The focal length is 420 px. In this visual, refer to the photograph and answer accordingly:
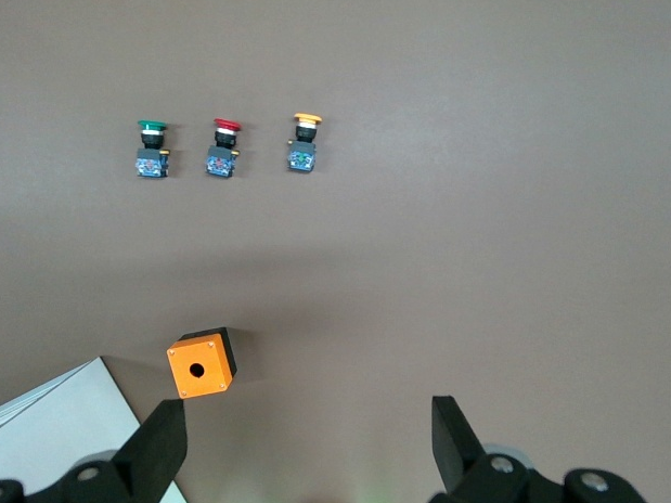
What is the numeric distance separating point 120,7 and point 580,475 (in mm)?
724

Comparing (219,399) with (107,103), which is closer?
(107,103)

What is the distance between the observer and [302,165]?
1.932 ft

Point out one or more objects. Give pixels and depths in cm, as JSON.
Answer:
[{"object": "orange box", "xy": [202, 363], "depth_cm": 59.8}]

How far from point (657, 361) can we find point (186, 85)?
32.81 inches

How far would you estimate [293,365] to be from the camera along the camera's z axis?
66.5 centimetres

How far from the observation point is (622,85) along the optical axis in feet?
1.94

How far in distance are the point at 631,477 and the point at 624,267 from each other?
0.36m

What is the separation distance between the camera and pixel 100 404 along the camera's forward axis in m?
0.61

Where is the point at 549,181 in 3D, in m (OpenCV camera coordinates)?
(0.314, -0.103, 0.614)

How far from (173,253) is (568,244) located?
59.8 cm

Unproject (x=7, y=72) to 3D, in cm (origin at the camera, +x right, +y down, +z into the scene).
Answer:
(-47.3, -25.9, 60.1)

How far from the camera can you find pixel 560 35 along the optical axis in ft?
1.91

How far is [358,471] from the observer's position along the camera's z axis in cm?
69.3

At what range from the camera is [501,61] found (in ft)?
1.93

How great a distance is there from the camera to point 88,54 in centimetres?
59.6

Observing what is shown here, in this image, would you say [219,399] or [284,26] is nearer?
[284,26]
